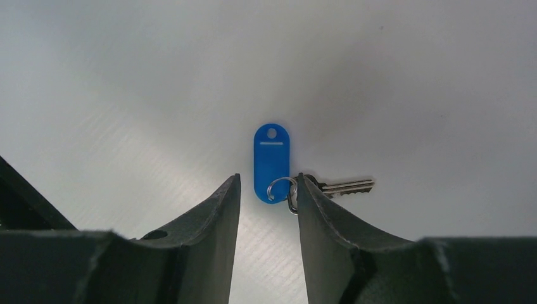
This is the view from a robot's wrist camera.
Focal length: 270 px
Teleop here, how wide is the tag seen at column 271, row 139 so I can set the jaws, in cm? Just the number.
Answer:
2.2
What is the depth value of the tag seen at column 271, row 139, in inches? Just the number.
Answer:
6.7
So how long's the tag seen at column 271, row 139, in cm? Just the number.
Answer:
5.0
